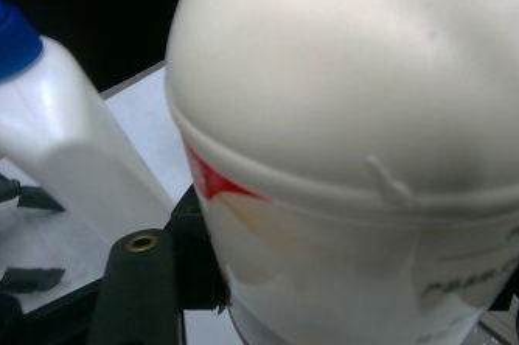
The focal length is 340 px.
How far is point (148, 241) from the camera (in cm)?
7.2
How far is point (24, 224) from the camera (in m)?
0.34
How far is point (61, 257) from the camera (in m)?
0.31
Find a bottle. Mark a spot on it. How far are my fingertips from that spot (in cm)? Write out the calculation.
Where the fingertips would meet: at (329, 177), depth ~ 11.2 cm
Bottle: at (42, 117), depth ~ 14.5 cm
Ahead = object depth - fingertip depth = 14.5 - 11.2 = 3.3 cm
Right of the fingertips ~ -12.1 cm
Down from the fingertips ~ -2.4 cm
Straight-line distance = sqrt(ahead**2 + right**2 + down**2) = sqrt(3.3**2 + (-12.1)**2 + (-2.4)**2) = 12.8 cm
